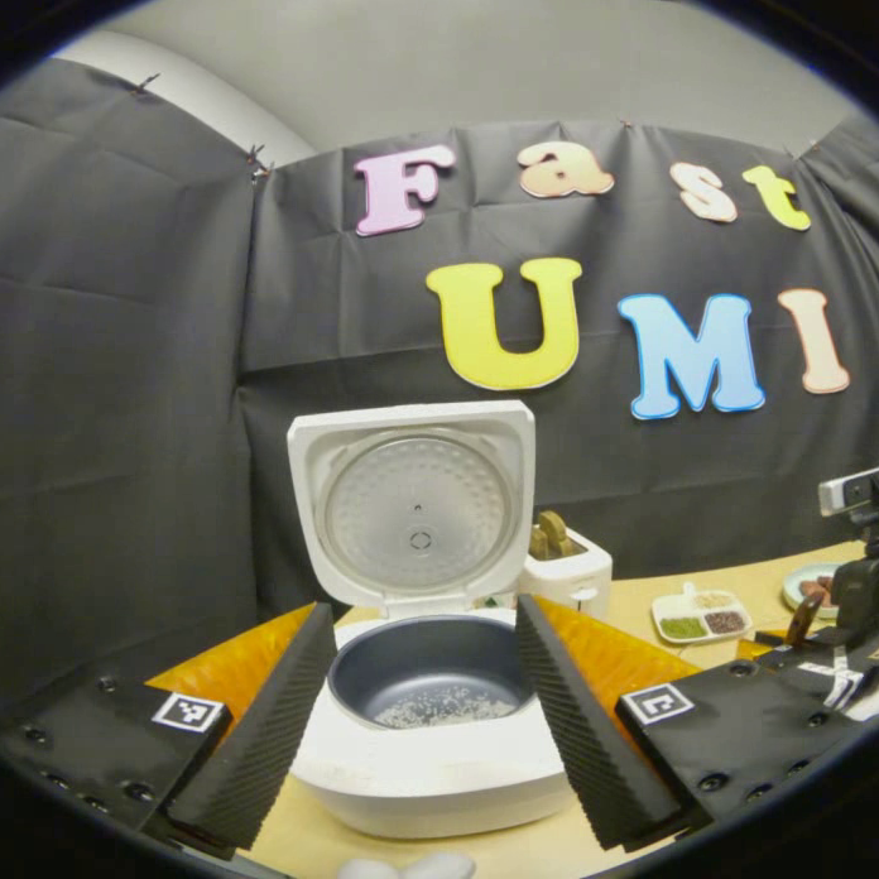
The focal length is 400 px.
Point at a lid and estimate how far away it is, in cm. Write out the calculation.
Pixel: (414, 472)
Endpoints: (302, 521), (530, 498)
Span in the image = √((530 - 302)² + (521 - 498)²) = 229 px
Real span ≈ 25.7 cm
Depth = focal length · real span / span in the image = 400 · 25.7 / 229 = 44.9 cm
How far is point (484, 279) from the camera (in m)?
0.894
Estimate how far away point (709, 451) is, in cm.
76.6
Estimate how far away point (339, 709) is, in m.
0.292
